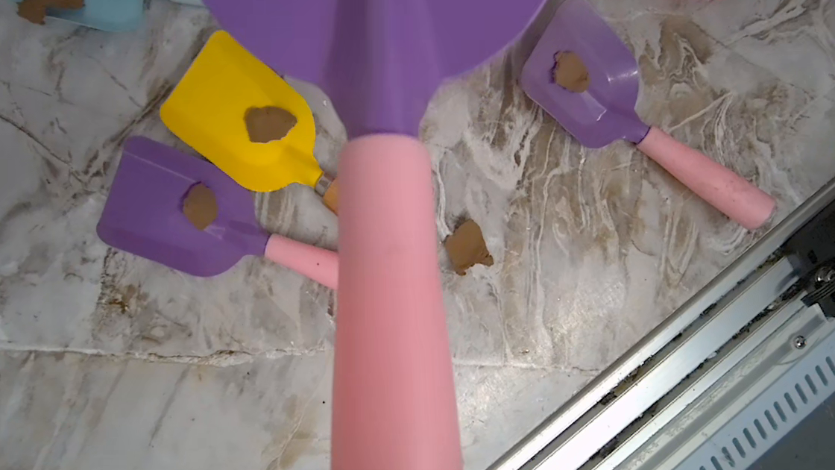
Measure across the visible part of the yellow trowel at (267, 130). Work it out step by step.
True size: about 6.7 cm
Edge pixels: (232, 177), (297, 92)
Size in pixels = sqrt((297 - 232)^2 + (177 - 92)^2) = 107 px
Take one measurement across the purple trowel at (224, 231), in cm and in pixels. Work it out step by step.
True size: about 5.9 cm
Edge pixels: (209, 276), (241, 187)
Size in pixels = sqrt((241 - 209)^2 + (276 - 187)^2) = 95 px
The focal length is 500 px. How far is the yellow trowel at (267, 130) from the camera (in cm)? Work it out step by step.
Depth = focal length * true size / size in pixels = 500 * 6.7 / 107 = 31.3 cm
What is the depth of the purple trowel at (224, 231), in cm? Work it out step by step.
Depth = focal length * true size / size in pixels = 500 * 5.9 / 95 = 31.1 cm
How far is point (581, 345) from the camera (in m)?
0.373
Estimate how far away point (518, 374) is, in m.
0.369
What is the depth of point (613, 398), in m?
0.383
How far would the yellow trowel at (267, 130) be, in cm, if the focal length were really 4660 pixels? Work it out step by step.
Depth = focal length * true size / size in pixels = 4660 * 6.7 / 107 = 291.8 cm
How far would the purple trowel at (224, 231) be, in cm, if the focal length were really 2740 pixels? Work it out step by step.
Depth = focal length * true size / size in pixels = 2740 * 5.9 / 95 = 170.2 cm
